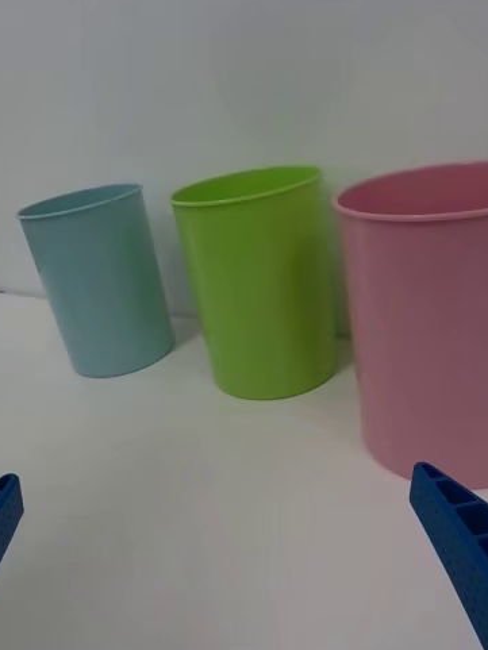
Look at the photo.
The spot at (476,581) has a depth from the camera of 0.113 meters.
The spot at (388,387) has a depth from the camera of 0.396 meters.
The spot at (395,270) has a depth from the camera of 0.343 meters.
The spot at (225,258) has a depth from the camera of 0.490 meters.
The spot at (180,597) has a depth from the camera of 0.368 meters.
